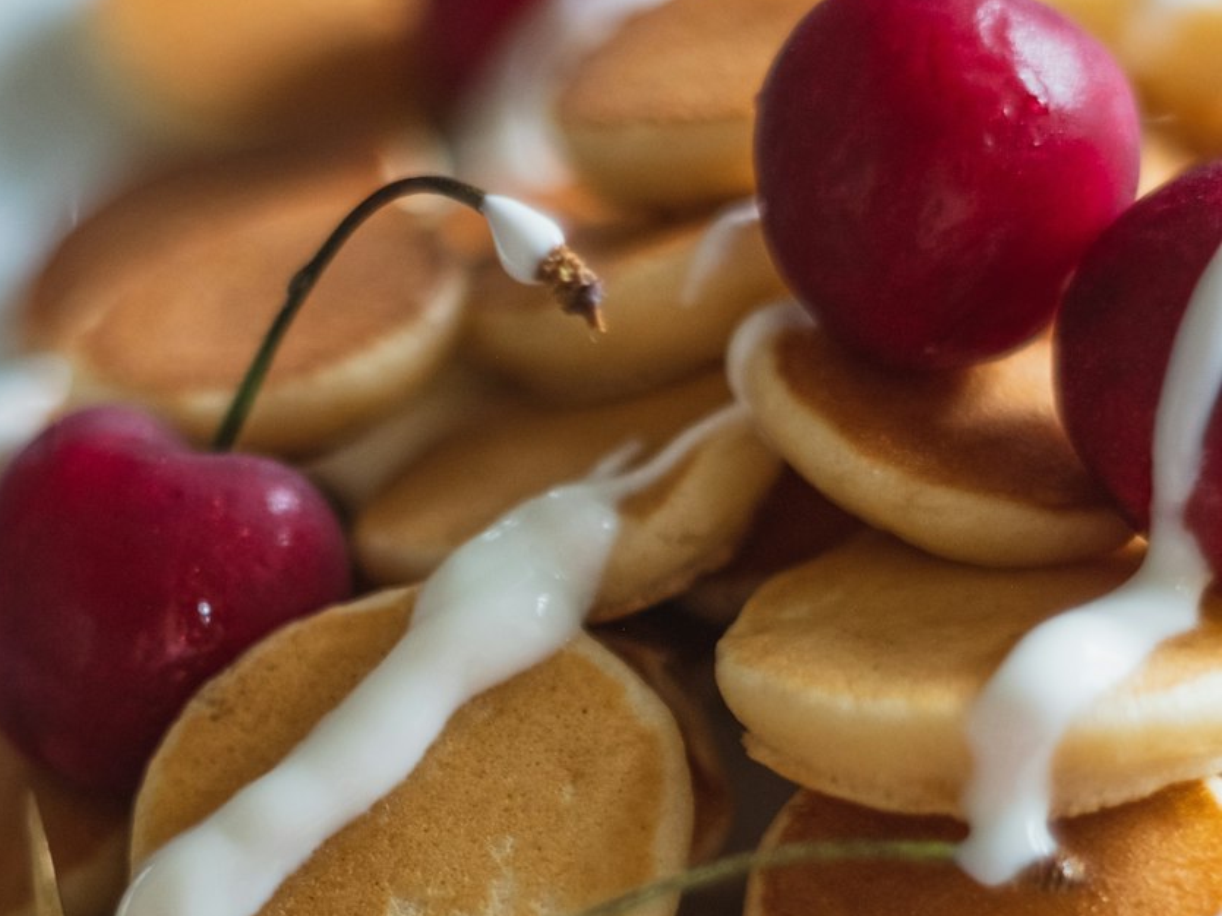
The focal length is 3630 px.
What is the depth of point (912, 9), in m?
0.232
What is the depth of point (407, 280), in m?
0.272
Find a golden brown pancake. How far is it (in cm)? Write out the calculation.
Position in the image: (433, 861)
Edge pixels: (135, 861), (690, 808)
Apparent span = √((690 − 135)² + (861 − 808)²) = 558 px
True span ≈ 3.6 cm
Depth = focal length × true span ÷ apparent span = 3630 × 3.6 ÷ 558 = 23.4 cm
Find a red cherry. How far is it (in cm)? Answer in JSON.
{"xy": [941, 161], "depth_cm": 23.1}
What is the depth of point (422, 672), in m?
0.237
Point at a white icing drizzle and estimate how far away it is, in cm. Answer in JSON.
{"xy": [356, 758], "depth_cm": 23.5}
